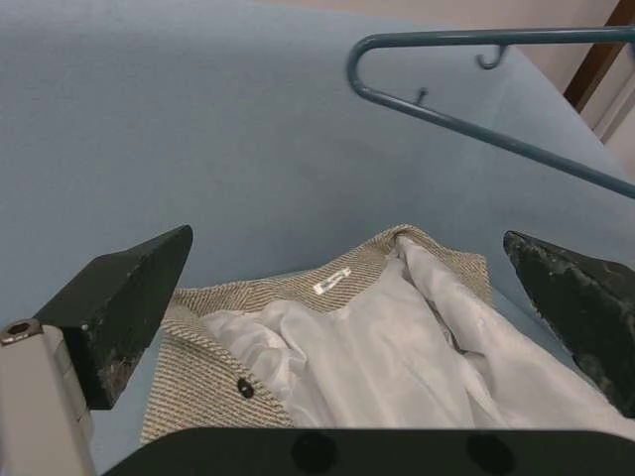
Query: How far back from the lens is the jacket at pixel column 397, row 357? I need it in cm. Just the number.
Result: 46
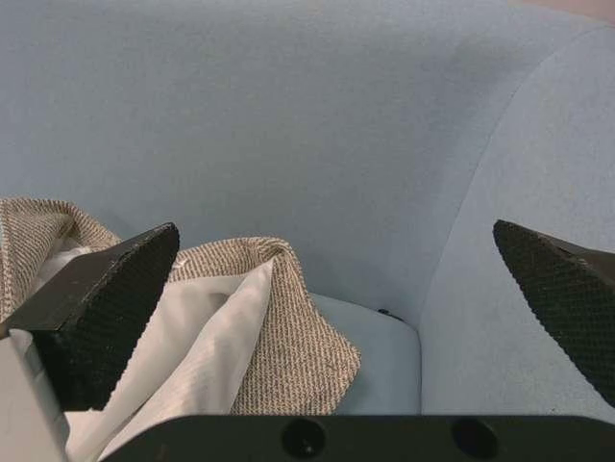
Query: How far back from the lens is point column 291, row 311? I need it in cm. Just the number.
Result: 35
